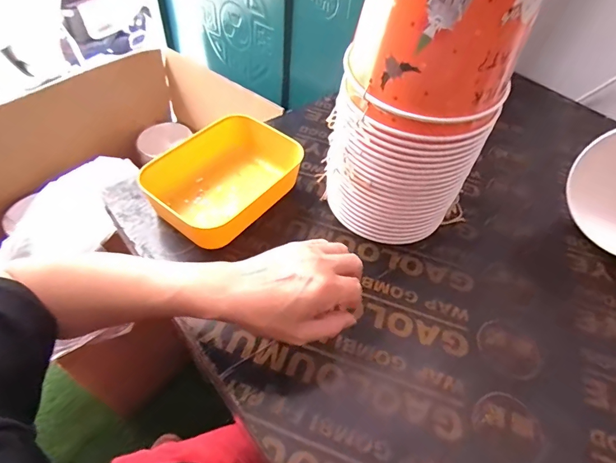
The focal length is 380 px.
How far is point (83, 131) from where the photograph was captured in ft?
3.537

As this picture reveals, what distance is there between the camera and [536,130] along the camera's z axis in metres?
0.653

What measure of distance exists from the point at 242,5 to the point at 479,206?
2.185 ft

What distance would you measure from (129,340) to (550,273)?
85.9 cm

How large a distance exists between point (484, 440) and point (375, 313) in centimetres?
14.7

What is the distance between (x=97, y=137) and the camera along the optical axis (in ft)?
3.748

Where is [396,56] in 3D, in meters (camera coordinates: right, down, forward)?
(0.074, -0.147, 0.323)

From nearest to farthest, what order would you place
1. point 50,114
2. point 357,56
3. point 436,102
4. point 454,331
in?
point 436,102 → point 357,56 → point 454,331 → point 50,114

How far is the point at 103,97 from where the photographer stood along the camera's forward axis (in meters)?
1.061

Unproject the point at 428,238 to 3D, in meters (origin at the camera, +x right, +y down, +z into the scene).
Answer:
(0.155, 0.008, 0.501)

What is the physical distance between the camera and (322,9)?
2.417ft

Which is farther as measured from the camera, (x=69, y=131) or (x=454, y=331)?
(x=69, y=131)

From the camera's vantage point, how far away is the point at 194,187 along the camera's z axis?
0.532m

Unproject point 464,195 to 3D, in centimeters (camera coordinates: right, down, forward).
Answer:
(21.9, -5.1, 54.8)

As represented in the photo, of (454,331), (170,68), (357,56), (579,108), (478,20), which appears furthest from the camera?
(170,68)

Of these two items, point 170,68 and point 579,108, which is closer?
point 579,108

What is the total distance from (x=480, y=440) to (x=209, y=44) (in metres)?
1.027

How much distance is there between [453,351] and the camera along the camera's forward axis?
40.7 cm

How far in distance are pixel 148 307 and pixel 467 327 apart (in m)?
0.330

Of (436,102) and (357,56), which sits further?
(357,56)

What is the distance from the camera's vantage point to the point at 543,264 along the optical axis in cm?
48.5

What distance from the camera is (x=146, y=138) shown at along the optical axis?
1128mm

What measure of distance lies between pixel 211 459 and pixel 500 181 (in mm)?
563
